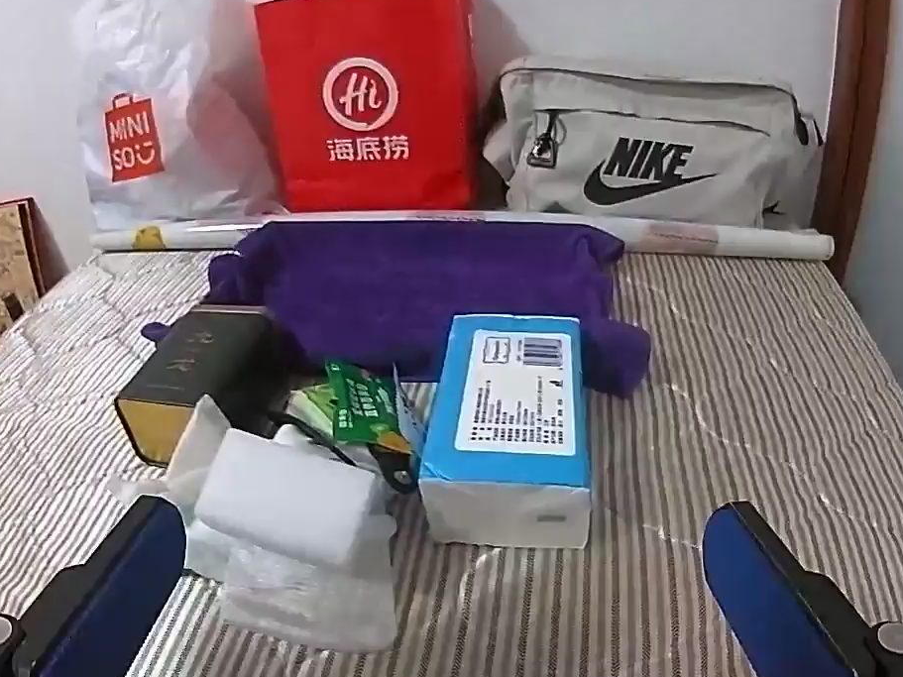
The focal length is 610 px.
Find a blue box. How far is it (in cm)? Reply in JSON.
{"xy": [507, 460], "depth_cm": 31.2}
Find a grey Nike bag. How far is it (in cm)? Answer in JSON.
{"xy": [589, 138], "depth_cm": 61.0}
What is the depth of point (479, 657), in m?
0.279
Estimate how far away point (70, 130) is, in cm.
81.0
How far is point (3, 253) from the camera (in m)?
0.903
